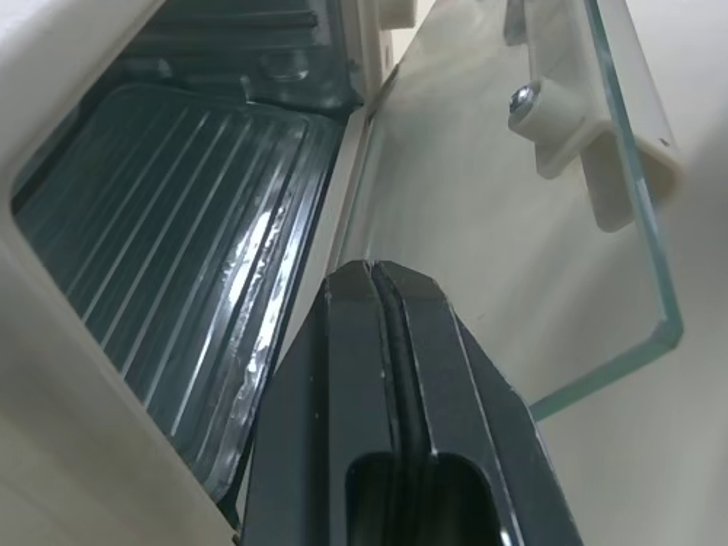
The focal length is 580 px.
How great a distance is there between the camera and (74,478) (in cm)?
9.0

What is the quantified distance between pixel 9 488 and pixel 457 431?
77 millimetres

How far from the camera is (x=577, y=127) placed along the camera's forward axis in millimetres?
120

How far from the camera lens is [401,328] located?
0.074m

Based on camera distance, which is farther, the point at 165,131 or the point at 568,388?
the point at 165,131

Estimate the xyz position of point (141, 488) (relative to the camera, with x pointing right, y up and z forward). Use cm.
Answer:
(-3.9, -3.8, 9.9)

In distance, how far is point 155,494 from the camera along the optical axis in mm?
103

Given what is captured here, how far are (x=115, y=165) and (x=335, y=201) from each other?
12.4 centimetres

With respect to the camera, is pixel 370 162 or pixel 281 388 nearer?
pixel 281 388

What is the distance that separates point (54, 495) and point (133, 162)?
24.7 centimetres

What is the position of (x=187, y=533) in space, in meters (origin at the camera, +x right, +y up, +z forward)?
(-0.036, -0.052, 0.115)

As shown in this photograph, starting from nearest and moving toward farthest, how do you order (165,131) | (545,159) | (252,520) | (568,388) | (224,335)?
1. (252,520)
2. (568,388)
3. (545,159)
4. (224,335)
5. (165,131)

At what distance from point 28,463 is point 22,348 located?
0.076 ft

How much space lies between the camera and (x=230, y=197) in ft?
0.963

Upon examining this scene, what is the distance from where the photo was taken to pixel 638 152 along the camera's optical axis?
11.1 cm

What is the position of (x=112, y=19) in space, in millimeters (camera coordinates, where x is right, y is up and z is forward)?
(-39, 40, 86)

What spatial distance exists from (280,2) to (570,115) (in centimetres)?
22.0

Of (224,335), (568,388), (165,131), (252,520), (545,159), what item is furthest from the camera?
(165,131)

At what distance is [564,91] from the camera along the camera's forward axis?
5.00 inches

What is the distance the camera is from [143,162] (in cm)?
30.8

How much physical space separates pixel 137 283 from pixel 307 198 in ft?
0.305

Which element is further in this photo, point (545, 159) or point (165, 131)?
point (165, 131)

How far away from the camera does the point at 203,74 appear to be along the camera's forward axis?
0.330 metres
